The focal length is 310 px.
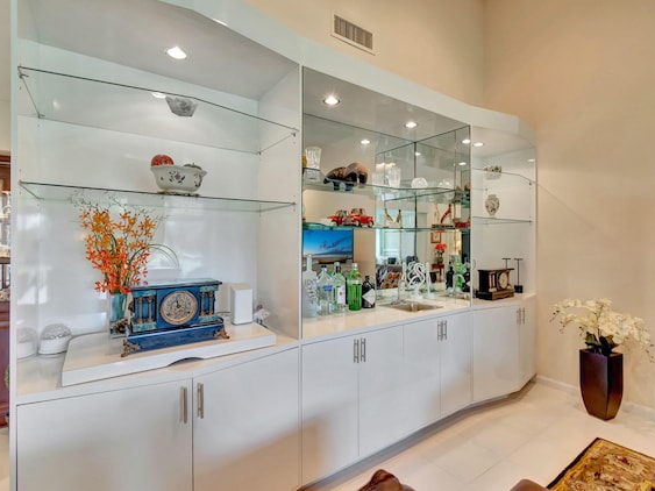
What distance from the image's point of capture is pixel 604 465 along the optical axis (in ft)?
6.65

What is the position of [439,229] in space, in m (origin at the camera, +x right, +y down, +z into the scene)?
(1.15, -0.16, 3.15)

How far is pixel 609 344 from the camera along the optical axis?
8.31 feet

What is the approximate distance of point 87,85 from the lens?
173 centimetres

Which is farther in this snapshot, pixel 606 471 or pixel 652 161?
pixel 652 161

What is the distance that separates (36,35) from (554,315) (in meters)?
4.49

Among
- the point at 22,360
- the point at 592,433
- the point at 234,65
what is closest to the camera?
the point at 22,360

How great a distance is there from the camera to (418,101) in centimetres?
233

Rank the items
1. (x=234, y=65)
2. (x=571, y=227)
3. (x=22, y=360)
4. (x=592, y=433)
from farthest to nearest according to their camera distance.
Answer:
(x=571, y=227)
(x=592, y=433)
(x=234, y=65)
(x=22, y=360)

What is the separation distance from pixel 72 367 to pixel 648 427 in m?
3.93

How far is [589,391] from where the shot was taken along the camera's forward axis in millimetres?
2591

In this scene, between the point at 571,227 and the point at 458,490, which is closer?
the point at 458,490

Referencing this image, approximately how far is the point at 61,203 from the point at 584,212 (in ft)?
13.5

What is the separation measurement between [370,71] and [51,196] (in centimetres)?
194

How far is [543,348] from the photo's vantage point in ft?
10.8

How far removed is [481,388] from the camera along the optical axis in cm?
269

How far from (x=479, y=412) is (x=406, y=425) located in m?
0.98

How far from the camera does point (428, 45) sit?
11.2ft

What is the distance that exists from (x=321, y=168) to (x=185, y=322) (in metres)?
1.56

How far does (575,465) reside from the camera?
203 centimetres

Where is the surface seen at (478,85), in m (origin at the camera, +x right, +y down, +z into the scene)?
(1.91, -2.01, 3.87)

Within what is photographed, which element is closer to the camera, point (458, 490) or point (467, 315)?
point (458, 490)

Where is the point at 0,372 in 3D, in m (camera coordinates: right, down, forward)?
(-2.66, 1.04, 2.71)
